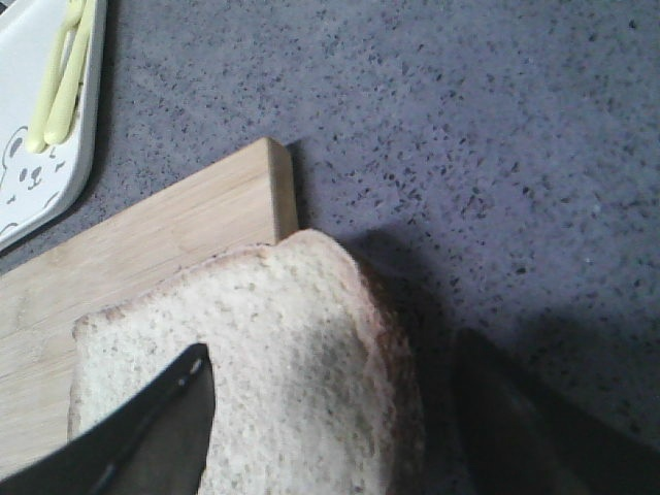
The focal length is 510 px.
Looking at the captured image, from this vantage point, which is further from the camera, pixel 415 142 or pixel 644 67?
pixel 415 142

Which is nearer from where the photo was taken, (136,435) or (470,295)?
(136,435)

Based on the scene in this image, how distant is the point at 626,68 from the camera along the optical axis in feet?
0.525

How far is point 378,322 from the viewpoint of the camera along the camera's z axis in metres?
0.141

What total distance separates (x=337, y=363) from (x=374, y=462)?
2.7 cm

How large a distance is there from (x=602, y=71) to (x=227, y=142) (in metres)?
0.166

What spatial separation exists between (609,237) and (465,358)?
0.240 feet

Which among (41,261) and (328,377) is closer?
(328,377)

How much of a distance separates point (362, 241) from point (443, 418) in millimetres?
68

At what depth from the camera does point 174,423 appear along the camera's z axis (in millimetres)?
87

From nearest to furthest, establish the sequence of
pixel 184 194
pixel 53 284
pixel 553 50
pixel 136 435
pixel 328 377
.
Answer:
1. pixel 136 435
2. pixel 328 377
3. pixel 553 50
4. pixel 184 194
5. pixel 53 284

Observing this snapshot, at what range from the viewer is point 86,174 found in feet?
1.012

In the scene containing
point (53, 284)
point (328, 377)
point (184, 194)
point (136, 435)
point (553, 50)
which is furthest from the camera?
point (53, 284)

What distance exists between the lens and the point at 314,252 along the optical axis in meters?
0.160

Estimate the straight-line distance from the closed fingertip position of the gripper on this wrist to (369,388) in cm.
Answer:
2.4

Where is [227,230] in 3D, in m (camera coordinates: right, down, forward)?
(-0.041, -0.002, 0.211)

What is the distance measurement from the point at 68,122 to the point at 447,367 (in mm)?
304

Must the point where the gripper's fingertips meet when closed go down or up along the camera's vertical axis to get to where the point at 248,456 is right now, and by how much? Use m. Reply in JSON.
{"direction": "down", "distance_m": 0.033}

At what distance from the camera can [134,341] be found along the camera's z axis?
0.195m

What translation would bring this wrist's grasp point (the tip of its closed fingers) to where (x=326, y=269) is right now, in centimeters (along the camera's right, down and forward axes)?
(-0.3, -2.1, 3.9)

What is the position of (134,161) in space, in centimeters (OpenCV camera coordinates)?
(-11.2, -4.3, 29.7)

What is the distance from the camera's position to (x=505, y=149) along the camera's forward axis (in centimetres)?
17.3

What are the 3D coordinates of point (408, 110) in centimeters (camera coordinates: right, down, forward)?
(3.2, -4.9, 20.1)

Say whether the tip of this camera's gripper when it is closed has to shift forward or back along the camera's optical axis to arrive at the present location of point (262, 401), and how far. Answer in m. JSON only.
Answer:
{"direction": "forward", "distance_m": 0.037}

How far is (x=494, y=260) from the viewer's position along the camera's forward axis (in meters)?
0.163

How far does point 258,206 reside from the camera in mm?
206

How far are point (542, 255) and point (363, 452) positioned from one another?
3.10 inches
